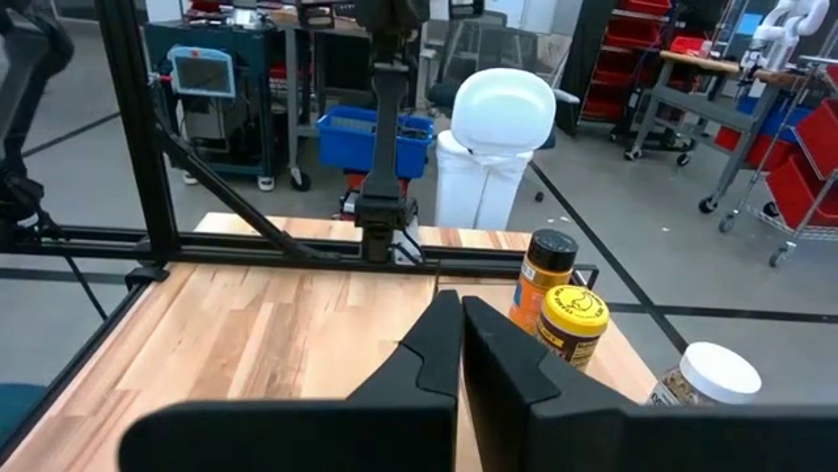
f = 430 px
Compared with the yellow-lidded jar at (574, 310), which side edge of the frame is the lid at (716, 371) closer to, left or right?
right
In a left-right flipped copy of this image, is the lid to the right or left of the gripper?
left
In a per-half count of items, which half's total, left or right, does the yellow-lidded jar not add to?
left
